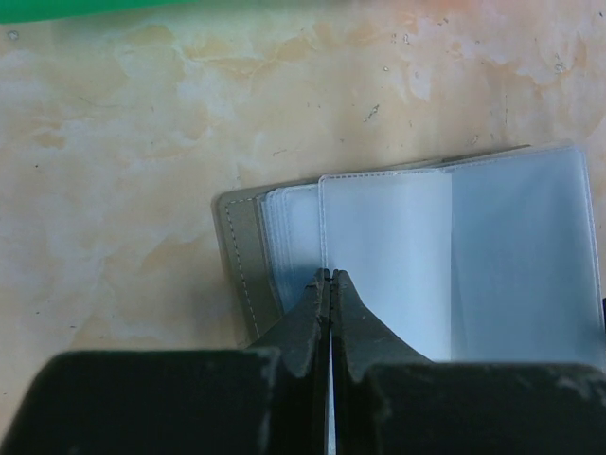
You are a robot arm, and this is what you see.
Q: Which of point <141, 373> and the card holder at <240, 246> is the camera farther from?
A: The card holder at <240, 246>
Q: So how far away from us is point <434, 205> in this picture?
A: 16.5 cm
